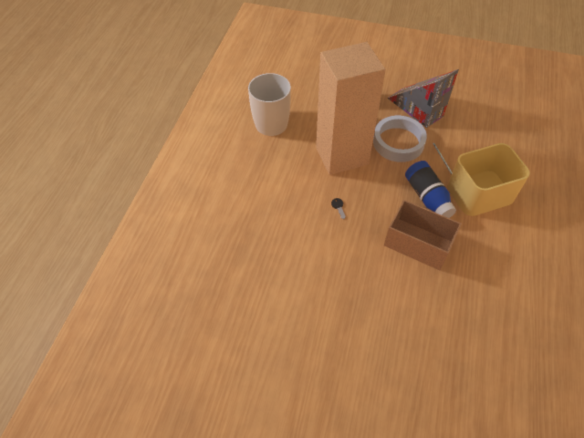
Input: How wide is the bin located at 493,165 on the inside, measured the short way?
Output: About 7.3 centimetres
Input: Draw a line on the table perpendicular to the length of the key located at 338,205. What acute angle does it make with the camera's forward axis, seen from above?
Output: About 83 deg
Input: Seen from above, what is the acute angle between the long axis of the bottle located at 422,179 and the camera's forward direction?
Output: About 22 deg
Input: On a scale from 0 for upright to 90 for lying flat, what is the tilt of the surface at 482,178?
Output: About 89 deg
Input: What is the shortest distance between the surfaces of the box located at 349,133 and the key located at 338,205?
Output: About 5.4 centimetres
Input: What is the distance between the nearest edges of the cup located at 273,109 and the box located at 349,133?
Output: About 6.7 centimetres
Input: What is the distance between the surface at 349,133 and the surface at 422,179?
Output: About 14.4 centimetres
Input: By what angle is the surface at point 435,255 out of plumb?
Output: About 0 deg
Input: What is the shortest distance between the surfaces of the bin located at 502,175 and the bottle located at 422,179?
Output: About 1.8 centimetres
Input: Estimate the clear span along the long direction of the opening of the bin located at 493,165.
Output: About 9.3 centimetres
